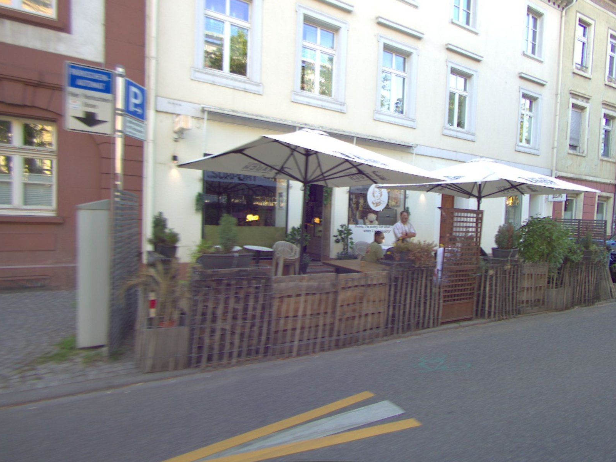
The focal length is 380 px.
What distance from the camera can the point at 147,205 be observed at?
25.5 feet

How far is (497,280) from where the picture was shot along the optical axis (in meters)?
6.53

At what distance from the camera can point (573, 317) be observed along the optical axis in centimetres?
655

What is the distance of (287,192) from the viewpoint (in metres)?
9.41

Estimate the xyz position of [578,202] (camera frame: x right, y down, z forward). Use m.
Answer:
(11.89, -1.21, 16.17)

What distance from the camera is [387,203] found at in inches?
466

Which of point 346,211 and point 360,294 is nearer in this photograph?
point 360,294

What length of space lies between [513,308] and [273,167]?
206 inches

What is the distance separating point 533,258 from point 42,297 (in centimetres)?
887

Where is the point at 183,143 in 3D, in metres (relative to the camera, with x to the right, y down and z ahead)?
(-2.62, -1.78, 8.14)

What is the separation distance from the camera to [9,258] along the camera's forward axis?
6.88 m

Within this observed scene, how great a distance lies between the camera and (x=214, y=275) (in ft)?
14.0

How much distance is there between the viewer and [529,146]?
565 inches

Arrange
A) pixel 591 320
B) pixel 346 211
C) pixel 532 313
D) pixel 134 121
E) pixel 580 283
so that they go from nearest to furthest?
pixel 134 121 → pixel 591 320 → pixel 532 313 → pixel 580 283 → pixel 346 211

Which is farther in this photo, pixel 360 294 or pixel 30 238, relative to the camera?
pixel 30 238

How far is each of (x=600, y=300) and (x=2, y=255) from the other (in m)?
11.8

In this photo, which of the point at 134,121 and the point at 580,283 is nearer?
the point at 134,121

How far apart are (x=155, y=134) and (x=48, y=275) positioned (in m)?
3.21

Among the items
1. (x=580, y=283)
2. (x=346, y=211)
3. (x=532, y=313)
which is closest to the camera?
(x=532, y=313)

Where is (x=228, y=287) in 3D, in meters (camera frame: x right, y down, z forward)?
(-0.89, 0.61, 4.26)

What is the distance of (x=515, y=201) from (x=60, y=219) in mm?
14533

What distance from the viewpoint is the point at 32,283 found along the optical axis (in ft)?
23.0

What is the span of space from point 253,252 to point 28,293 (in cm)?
424
